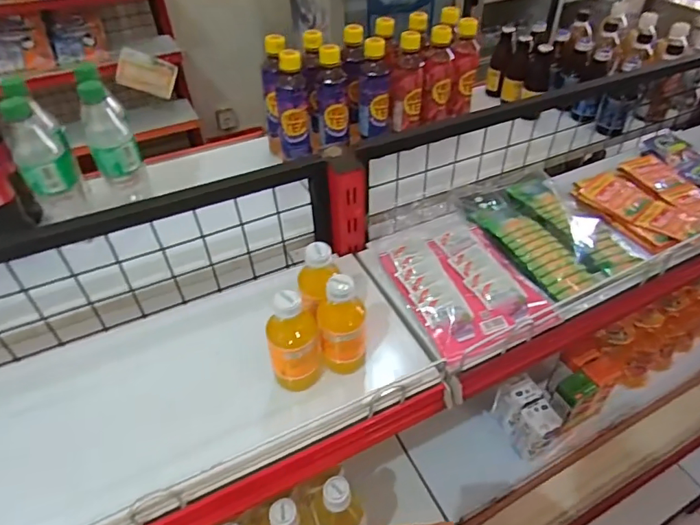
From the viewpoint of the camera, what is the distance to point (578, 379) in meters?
0.74

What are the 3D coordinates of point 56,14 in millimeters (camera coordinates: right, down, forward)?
(-1119, -946, 1852)

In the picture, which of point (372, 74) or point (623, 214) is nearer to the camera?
point (623, 214)

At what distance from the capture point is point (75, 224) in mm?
540

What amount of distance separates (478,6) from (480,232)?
1514mm

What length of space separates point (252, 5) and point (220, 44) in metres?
0.26

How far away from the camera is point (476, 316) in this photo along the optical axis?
0.59m

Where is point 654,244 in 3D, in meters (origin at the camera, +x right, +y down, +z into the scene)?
(0.428, -0.025, 0.662)

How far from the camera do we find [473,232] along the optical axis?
0.70 m

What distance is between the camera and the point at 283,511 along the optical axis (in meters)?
0.53

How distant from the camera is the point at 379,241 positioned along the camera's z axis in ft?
2.29

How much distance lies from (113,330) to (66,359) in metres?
0.06

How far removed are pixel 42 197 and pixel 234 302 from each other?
283 millimetres

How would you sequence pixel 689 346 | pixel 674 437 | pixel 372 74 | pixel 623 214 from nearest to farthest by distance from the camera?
pixel 623 214
pixel 372 74
pixel 689 346
pixel 674 437

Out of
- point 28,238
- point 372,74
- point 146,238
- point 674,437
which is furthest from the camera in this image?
point 674,437

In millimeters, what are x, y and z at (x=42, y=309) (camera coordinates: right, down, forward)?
(-361, 55, 577)

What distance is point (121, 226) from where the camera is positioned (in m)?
0.56

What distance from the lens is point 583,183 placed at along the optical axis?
752 millimetres

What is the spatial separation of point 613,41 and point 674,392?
2.312 ft

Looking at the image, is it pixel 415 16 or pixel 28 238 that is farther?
pixel 415 16

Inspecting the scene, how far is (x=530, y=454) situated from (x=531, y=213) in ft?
1.24

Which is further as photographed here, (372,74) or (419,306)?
(372,74)

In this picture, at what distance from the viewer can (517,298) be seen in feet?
1.98
